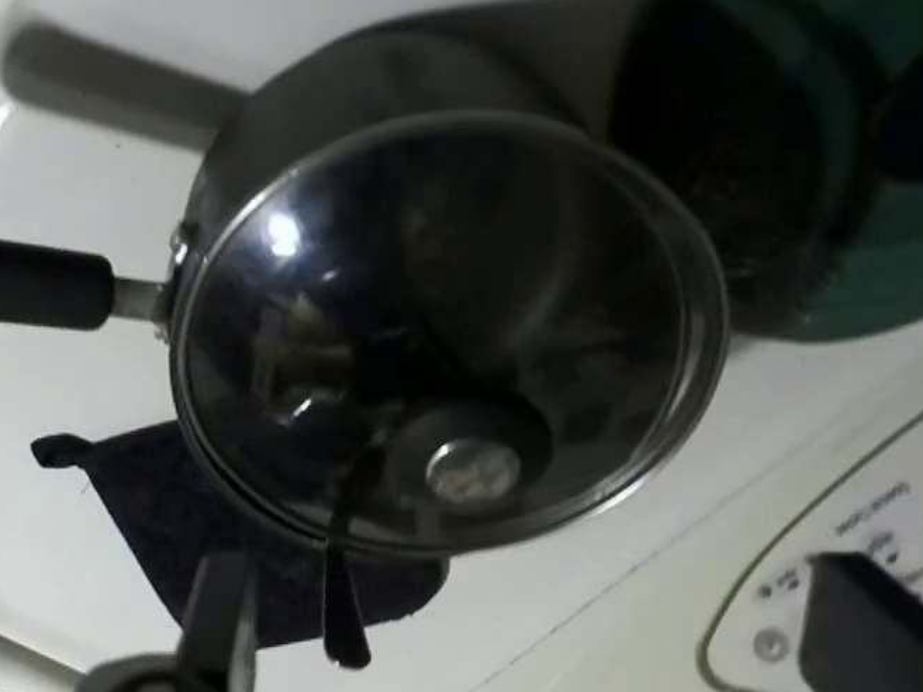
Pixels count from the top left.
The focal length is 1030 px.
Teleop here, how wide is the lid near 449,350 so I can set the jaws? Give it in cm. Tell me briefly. Best guess: 19.5 cm.
